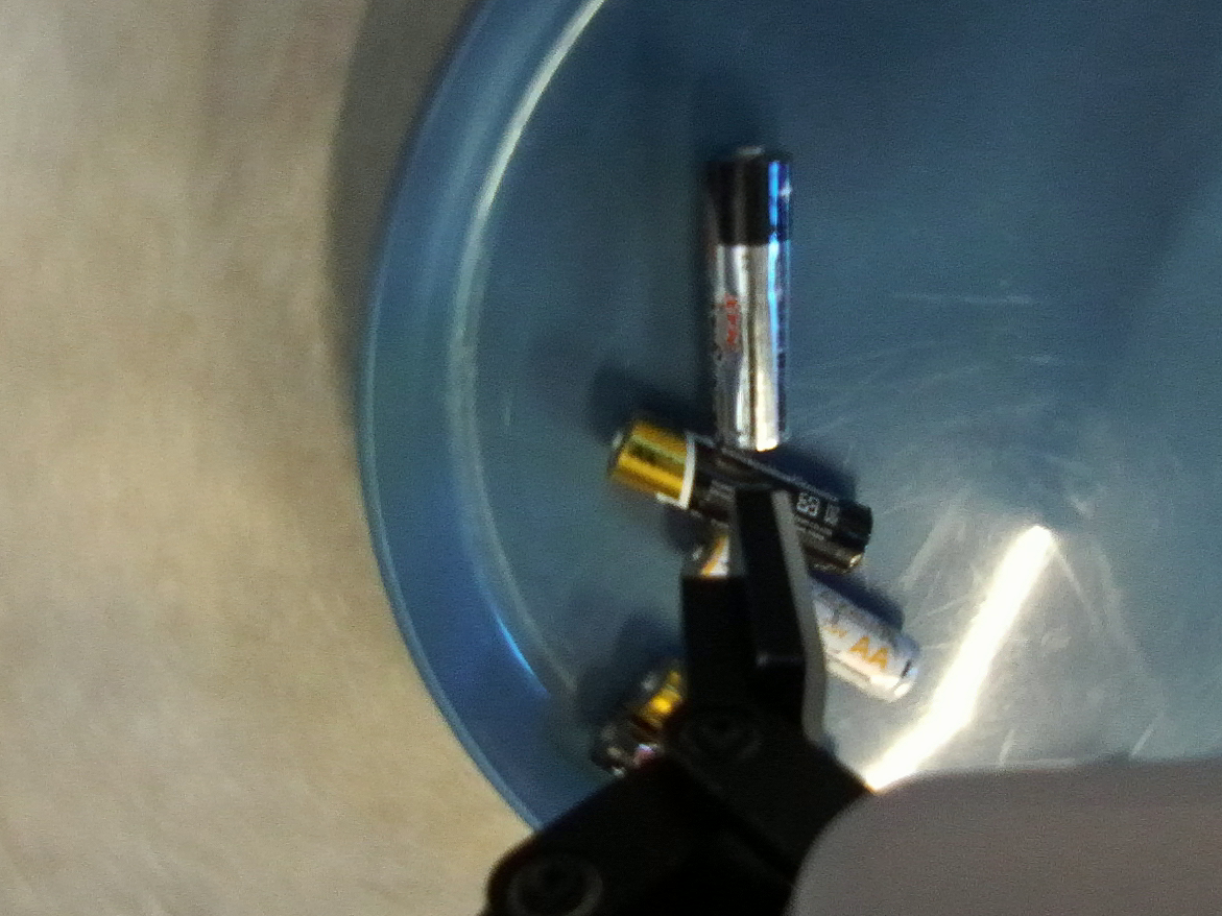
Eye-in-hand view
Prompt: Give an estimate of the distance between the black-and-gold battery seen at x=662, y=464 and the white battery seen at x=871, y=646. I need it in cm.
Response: 6

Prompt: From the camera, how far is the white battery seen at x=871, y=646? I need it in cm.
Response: 21

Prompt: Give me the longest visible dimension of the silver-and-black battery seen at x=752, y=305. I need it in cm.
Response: 5

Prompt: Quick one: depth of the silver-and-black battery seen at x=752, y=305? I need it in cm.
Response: 19

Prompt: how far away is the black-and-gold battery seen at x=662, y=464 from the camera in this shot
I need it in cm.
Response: 19

